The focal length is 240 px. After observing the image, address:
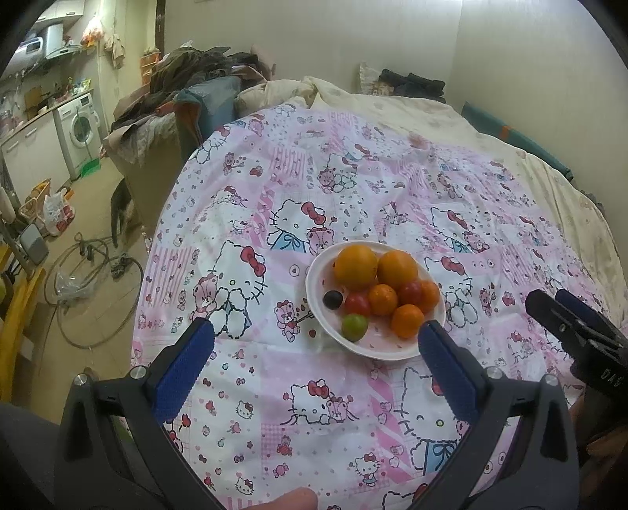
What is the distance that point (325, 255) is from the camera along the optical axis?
34.2 cm

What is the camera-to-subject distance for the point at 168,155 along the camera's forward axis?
600mm

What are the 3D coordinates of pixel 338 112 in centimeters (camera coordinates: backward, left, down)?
(-74.9, -8.0, -48.9)

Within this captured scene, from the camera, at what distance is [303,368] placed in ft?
0.795

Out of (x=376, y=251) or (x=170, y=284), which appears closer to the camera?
(x=170, y=284)

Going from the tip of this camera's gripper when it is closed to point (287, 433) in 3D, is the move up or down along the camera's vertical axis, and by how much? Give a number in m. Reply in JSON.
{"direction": "down", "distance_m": 0.140}

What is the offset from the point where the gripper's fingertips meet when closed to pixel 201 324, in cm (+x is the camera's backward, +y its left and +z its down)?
(3.5, 5.0, -0.3)

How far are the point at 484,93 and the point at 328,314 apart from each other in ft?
5.832

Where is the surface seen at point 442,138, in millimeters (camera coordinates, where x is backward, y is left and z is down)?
(-902, -577, -514)

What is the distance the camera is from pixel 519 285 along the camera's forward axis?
34.2 centimetres

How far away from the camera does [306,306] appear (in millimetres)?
296

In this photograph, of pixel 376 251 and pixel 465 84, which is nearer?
pixel 376 251

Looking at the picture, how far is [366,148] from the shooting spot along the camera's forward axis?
2.143 feet

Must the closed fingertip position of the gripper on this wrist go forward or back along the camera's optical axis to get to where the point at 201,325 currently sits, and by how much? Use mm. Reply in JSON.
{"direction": "back", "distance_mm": 36}

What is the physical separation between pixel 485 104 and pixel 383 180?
52.58 inches

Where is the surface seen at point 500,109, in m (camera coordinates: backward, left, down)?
(-0.970, -1.153, -0.886)

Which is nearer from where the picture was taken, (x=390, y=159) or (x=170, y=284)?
(x=170, y=284)

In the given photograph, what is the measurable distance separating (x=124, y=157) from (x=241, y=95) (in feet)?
1.444

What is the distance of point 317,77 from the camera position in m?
1.272

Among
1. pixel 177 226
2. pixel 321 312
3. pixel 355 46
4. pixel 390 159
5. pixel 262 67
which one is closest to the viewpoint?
pixel 321 312

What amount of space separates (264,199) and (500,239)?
1.651 ft

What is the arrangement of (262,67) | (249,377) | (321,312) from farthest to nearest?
(262,67) > (321,312) > (249,377)

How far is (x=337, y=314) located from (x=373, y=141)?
1.978 ft

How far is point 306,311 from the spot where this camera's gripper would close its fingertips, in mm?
165

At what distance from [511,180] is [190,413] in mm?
1071

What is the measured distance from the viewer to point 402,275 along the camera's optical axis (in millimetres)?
309

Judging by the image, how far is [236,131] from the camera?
1.546ft
